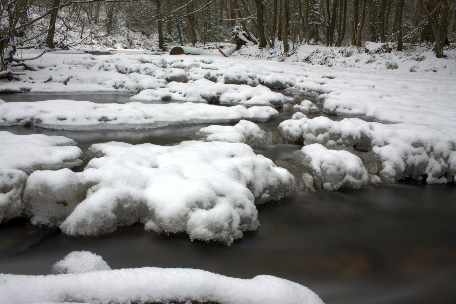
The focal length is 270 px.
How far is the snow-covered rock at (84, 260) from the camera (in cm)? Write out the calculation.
Opposite edges: (51, 270), (109, 266)
Real size ≈ 34.7 cm
Size in pixels = sqrt((109 - 51)^2 + (270 - 266)^2) = 58 px
Distance from the camera = focal length * real size / size in pixels = 270 * 34.7 / 58 = 161.5 cm
